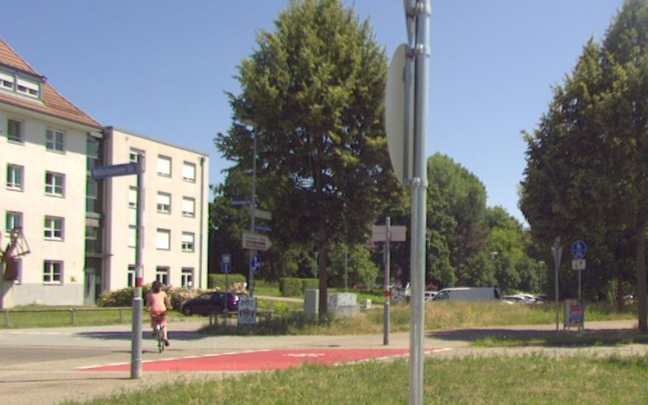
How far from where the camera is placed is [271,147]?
2601cm

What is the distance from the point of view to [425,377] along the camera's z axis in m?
10.7

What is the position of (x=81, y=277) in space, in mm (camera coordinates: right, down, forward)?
(-15649, 4863, 50805)

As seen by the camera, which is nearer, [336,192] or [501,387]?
[501,387]

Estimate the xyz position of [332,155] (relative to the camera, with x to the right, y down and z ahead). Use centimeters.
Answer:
(37, -163, 2725)

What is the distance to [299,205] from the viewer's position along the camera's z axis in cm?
2693

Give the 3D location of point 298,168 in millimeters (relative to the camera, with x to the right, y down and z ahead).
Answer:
(-794, -1124, 26205)

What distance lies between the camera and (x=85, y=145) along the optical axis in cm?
5198

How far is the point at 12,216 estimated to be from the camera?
46.8m

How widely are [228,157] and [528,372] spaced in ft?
56.0

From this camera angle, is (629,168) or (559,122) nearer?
(629,168)

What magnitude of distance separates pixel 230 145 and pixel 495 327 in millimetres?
12251

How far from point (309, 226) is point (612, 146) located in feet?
37.0

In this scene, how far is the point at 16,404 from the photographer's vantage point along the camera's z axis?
31.9 feet

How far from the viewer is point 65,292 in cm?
4958

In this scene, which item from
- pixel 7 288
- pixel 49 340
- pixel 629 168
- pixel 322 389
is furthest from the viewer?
pixel 7 288

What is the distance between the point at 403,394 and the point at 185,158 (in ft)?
176

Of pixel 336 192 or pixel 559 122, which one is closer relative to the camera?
pixel 559 122

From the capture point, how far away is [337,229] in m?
28.0

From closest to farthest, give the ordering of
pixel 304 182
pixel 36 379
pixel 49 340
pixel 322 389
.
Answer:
1. pixel 322 389
2. pixel 36 379
3. pixel 49 340
4. pixel 304 182

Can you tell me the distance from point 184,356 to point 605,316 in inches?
898

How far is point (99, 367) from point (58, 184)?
3859cm

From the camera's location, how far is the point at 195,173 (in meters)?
61.8
